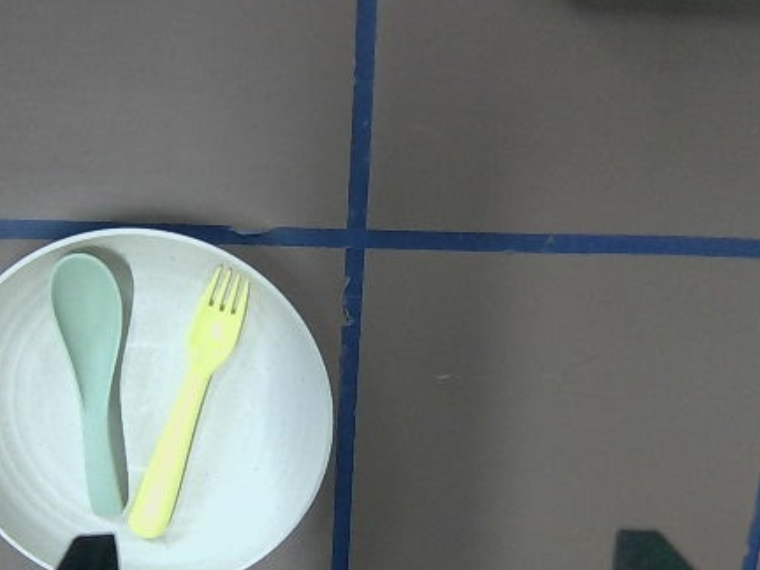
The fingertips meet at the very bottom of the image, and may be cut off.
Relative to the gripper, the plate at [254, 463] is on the left.
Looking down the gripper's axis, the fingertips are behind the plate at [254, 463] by 0.286 m.
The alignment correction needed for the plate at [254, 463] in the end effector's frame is 0.046 m left and 0.081 m down.
